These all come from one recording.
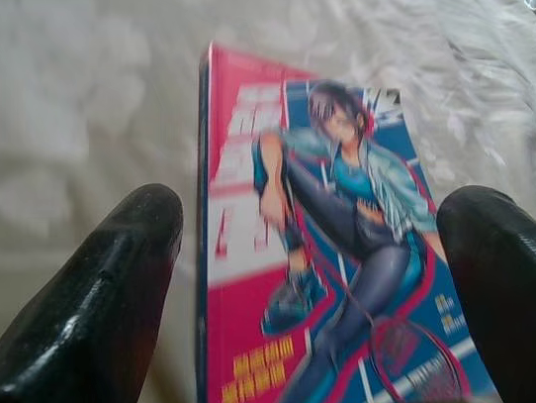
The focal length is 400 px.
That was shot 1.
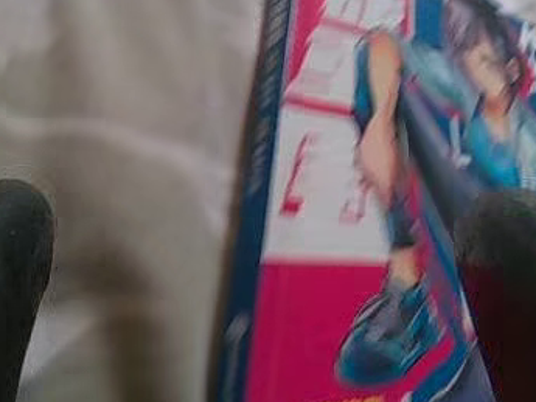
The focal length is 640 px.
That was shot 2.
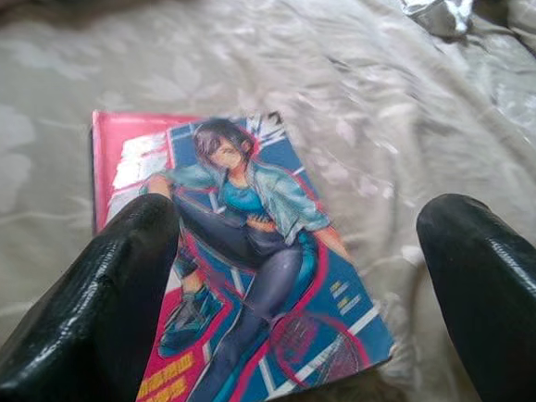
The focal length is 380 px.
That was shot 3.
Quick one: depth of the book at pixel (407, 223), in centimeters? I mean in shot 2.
Approximately 17.4 centimetres.
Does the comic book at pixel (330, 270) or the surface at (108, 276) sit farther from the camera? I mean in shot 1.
The comic book at pixel (330, 270).
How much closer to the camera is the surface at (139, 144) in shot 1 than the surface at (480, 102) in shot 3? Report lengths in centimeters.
31.5 centimetres.
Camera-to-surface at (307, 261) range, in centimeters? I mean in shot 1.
Approximately 19.6 centimetres.
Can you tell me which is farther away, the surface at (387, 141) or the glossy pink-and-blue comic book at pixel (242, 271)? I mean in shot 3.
The surface at (387, 141).
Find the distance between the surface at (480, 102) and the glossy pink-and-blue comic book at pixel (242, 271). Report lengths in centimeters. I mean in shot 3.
Approximately 46.6 centimetres.
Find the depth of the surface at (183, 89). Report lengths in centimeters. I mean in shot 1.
Approximately 22.6 centimetres.
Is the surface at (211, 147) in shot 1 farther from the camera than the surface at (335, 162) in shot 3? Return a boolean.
False
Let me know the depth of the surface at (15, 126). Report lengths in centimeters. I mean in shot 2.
Approximately 11.9 centimetres.
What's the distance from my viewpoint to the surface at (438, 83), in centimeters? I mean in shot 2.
Approximately 21.2 centimetres.
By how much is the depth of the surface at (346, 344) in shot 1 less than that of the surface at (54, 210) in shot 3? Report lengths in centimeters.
2.9 centimetres.
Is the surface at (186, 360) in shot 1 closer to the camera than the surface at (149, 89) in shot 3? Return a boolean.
True
